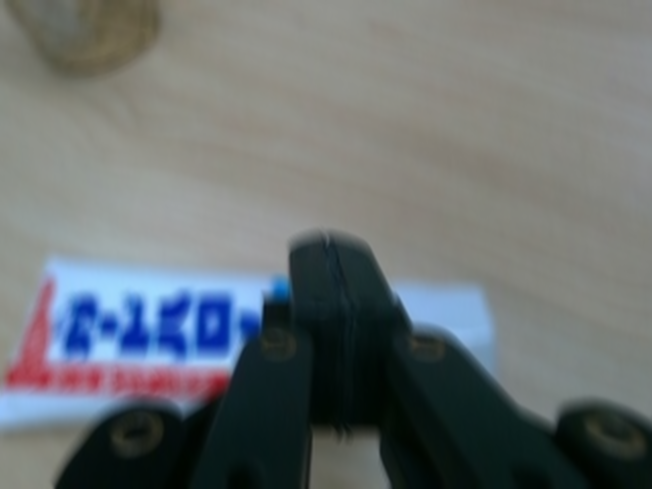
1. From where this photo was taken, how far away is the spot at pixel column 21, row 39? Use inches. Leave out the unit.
9.6
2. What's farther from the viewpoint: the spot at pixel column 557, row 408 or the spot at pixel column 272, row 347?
spot at pixel column 557, row 408
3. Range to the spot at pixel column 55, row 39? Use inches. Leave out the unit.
8.2
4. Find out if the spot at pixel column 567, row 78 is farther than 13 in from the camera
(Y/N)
N
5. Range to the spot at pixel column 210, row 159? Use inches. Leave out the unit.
7.6
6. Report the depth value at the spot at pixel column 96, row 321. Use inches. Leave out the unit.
5.9
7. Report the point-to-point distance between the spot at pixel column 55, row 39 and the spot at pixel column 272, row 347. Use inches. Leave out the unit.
8.7
